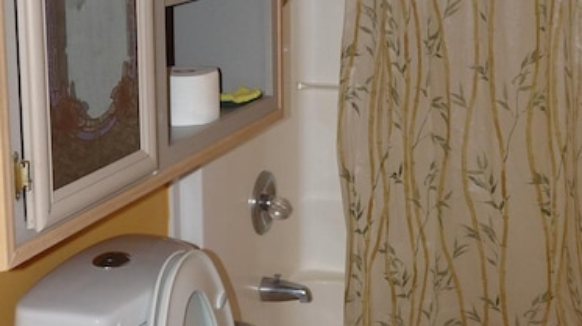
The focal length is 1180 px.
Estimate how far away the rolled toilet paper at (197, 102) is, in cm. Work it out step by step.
Endpoints: (194, 68), (194, 128)
Physical size ≈ 10.4 cm
Size in pixels = 128 − 68 = 60 px
Distance from the camera = focal length × physical size ÷ size in pixels = 1180 × 10.4 ÷ 60 = 204.5 cm
